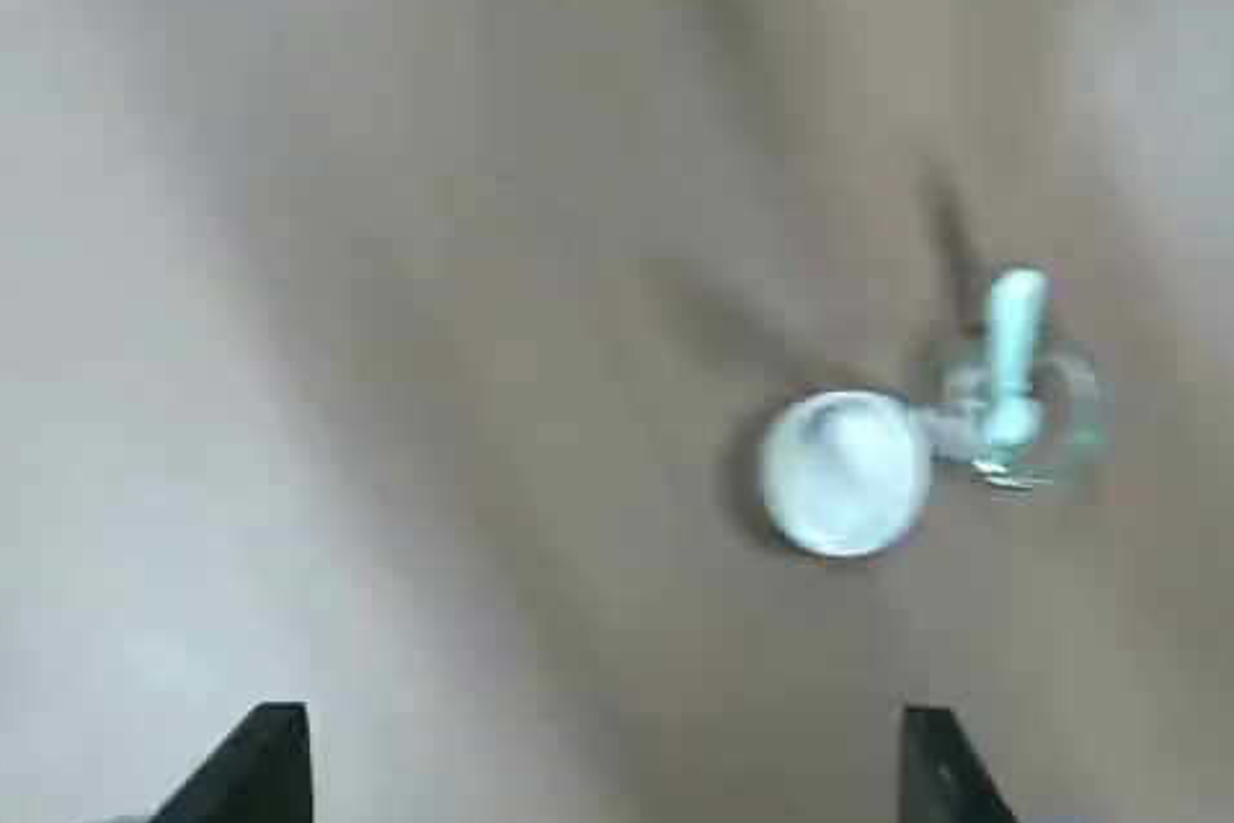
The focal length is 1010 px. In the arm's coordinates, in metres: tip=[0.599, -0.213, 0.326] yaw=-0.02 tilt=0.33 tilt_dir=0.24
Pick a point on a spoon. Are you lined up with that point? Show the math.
Spoon: at (1013, 318)
Going straight down, the gripper lands at: (440, 476)
Error right in the picture ≈ 0.236 m
Error up in the picture ≈ 0.072 m
Picture right, in the arm's axes = (cos(yaw), sin(yaw)) = (cos(-0.02), sin(-0.02)) = (1.000, -0.020)
Picture up, in the arm's axes = (-sin(yaw), cos(yaw)) = (0.020, 1.000)
Move = error right · picture right + error up · picture up = 0.236 · (1.000, -0.020) + 0.072 · (0.020, 1.000) = (0.237, 0.067) m
Target = tip + move = (0.599, -0.213) + (0.237, 0.067) = (0.836, -0.146) m
Length of the move = √(0.237² + 0.067²) = 0.246 m
Lined up (within 0.02 m)? 0.246 ≥ 0.02, so no
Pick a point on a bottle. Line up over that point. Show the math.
Bottle: at (1021, 411)
Going straight down, the gripper lands at: (440, 476)
Error right in the picture ≈ 0.284 m
Error up in the picture ≈ 0.028 m
Picture right, in the arm's axes = (cos(yaw), sin(yaw)) = (cos(-0.02), sin(-0.02)) = (1.000, -0.020)
Picture up, in the arm's axes = (-sin(yaw), cos(yaw)) = (0.020, 1.000)
Move = error right · picture right + error up · picture up = 0.284 · (1.000, -0.020) + 0.028 · (0.020, 1.000) = (0.285, 0.022) m
Target = tip + move = (0.599, -0.213) + (0.285, 0.022) = (0.884, -0.191) m
Length of the move = √(0.285² + 0.022²) = 0.286 m
Lined up to begin with (within 0.02 m)? 0.286 ≥ 0.02, so no
